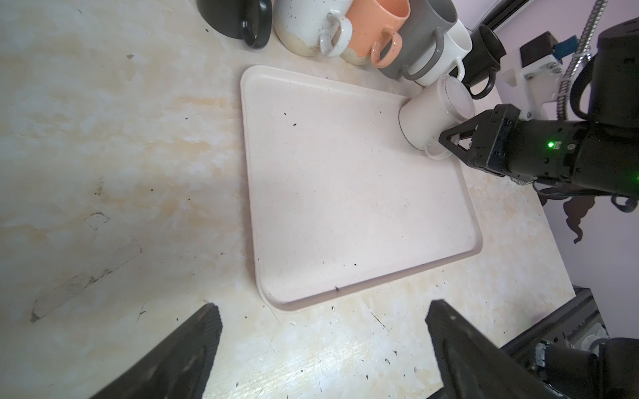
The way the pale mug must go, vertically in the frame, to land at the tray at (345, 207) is down.
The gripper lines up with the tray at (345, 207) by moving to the right.
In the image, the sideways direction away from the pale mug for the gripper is left.
